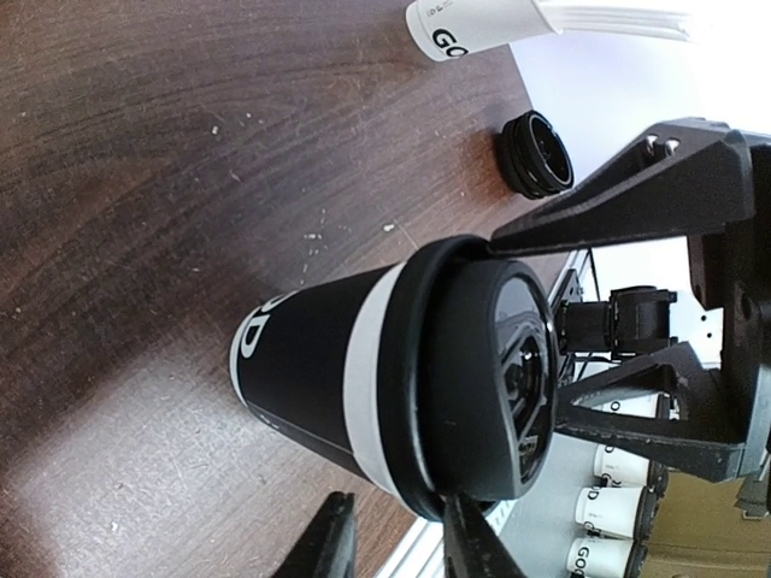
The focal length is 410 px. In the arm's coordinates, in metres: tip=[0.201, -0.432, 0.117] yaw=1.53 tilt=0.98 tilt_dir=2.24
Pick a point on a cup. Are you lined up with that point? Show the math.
Cup: pixel (448, 29)
Spot straight below the gripper: (400, 510)
Gap right in the image ~ 0.127 m
Gap up in the image ~ 0.290 m
Image right, in the arm's axes = (cos(yaw), sin(yaw)) = (cos(1.53), sin(1.53)) = (0.041, 0.999)
Image up, in the arm's axes = (-sin(yaw), cos(yaw)) = (-0.999, 0.041)
Move = gap right * image right + gap up * image up = 0.127 * (0.041, 0.999) + 0.290 * (-0.999, 0.041) = (-0.285, 0.139) m
New position = tip + move = (0.201, -0.432) + (-0.285, 0.139) = (-0.084, -0.293) m
Length of the move = sqrt((-0.285)**2 + 0.139**2) = 0.317 m
Lined up (within 0.02 m)? 0.317 >= 0.02, so no
